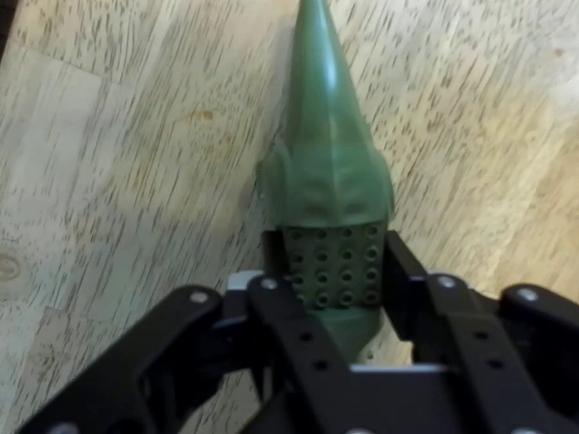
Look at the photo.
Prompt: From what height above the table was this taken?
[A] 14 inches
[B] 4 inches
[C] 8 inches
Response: C

